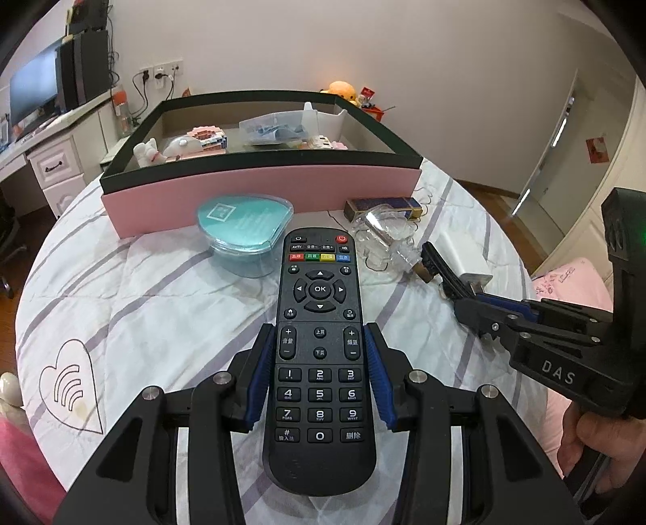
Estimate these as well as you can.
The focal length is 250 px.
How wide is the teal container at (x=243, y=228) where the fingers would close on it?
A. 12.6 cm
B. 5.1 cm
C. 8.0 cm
B
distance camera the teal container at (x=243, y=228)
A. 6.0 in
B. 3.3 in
A
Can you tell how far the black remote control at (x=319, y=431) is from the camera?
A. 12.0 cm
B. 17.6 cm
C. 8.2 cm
C
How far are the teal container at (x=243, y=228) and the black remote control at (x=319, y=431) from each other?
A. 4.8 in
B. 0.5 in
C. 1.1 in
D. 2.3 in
A
